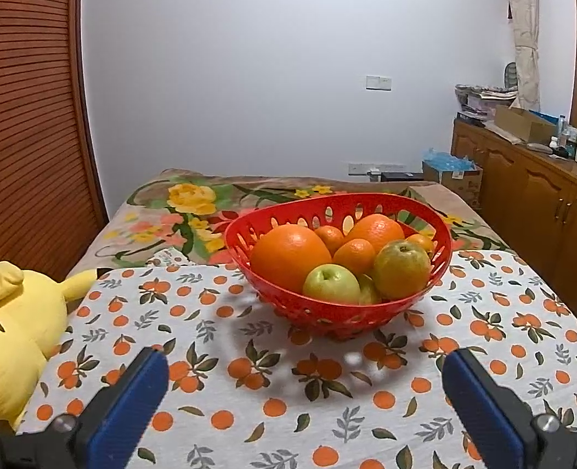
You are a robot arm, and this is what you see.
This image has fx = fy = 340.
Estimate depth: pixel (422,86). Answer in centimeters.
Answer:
about 201.3 cm
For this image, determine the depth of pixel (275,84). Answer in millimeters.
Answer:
about 1989 mm
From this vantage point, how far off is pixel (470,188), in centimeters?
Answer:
about 181.7 cm
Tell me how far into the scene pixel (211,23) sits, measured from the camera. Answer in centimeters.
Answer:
about 175.2 cm
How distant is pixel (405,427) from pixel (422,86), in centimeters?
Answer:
about 227.6 cm
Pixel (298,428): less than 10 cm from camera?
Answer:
nope
